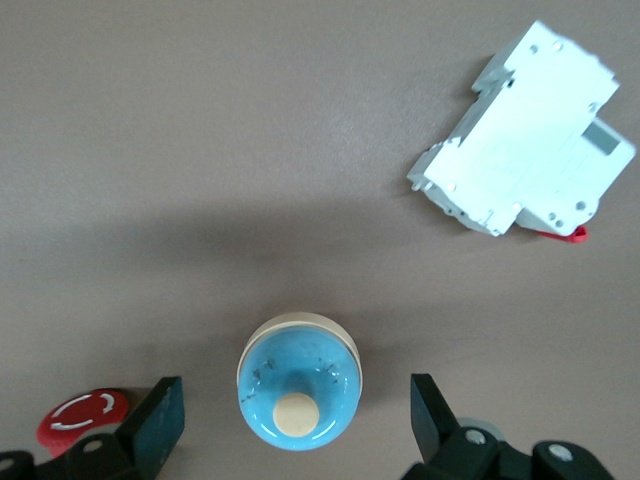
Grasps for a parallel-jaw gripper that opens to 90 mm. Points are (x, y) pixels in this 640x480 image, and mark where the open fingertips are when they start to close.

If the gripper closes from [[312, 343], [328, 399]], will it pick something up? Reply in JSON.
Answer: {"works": false, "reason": "too_narrow"}

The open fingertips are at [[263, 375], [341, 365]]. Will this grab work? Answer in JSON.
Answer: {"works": false, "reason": "too_narrow"}

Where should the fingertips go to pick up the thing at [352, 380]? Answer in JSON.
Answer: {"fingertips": [[221, 364], [381, 380]]}

